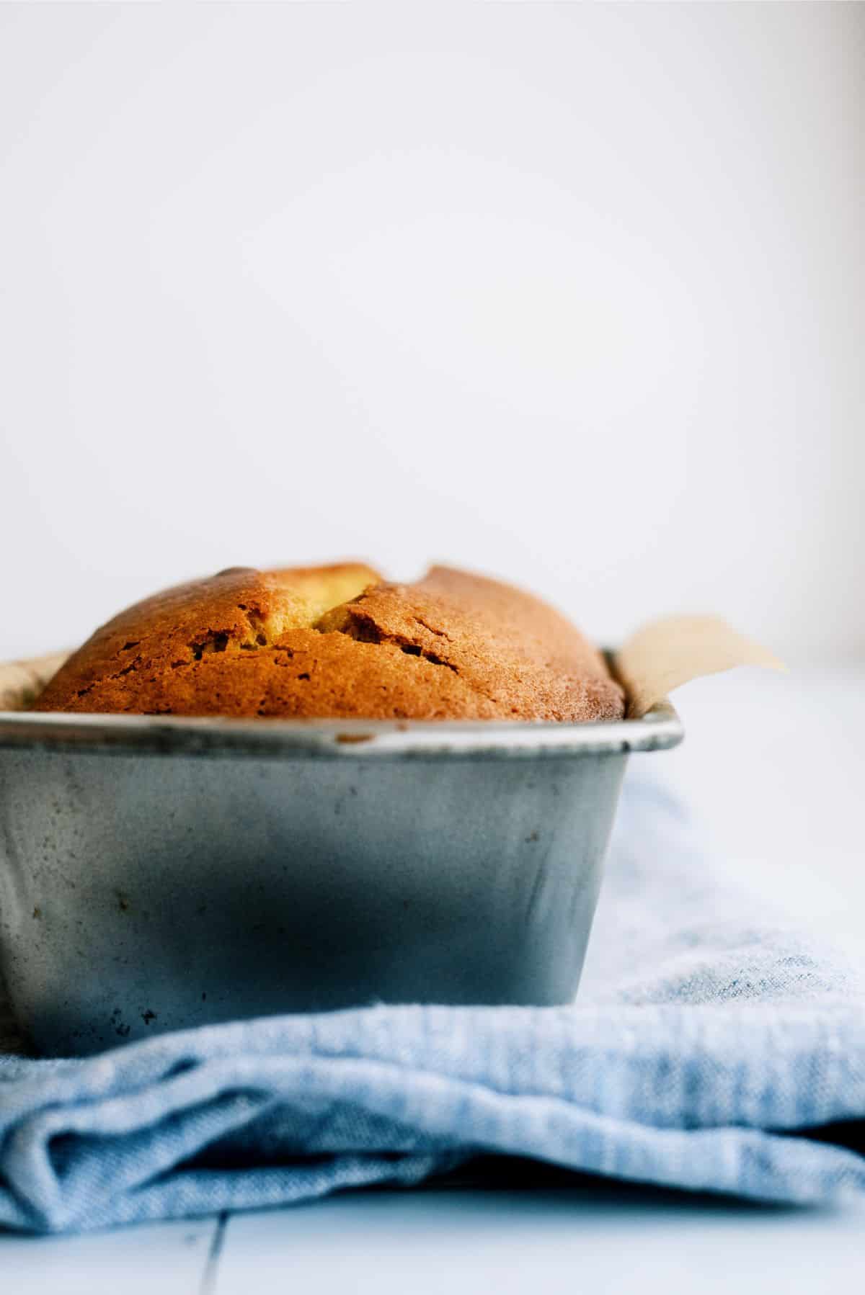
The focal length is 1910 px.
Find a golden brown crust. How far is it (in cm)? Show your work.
Position in the image: (340, 652)
Opposite edges: (81, 652), (600, 657)
Span in the image = √((600 − 81)² + (657 − 652)²) = 519 px
Real span ≈ 9.5 cm
Distance from the camera = focal length × real span ÷ span in the image = 1910 × 9.5 ÷ 519 = 35.0 cm
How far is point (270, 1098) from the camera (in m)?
0.276
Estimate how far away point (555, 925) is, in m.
0.329
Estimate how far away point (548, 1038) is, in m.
0.283
